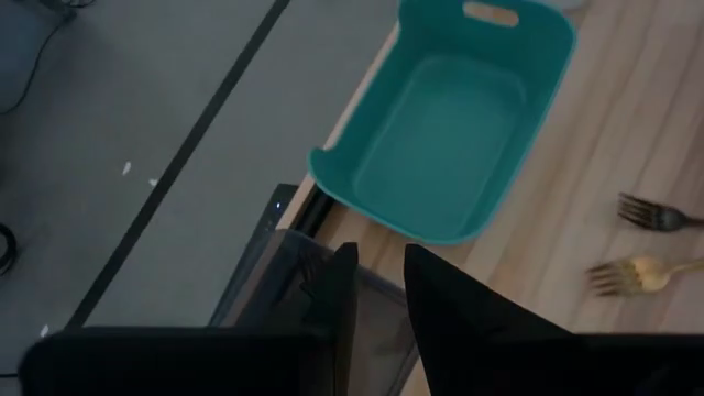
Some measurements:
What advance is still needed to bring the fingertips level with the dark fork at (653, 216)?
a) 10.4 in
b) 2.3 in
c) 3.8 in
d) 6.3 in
d) 6.3 in
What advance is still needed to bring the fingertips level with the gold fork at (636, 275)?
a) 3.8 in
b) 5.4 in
b) 5.4 in
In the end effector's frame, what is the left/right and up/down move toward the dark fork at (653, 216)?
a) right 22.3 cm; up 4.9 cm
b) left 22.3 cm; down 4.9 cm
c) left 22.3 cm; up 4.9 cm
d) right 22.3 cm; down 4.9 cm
d) right 22.3 cm; down 4.9 cm
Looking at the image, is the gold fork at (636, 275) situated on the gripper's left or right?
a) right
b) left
a) right
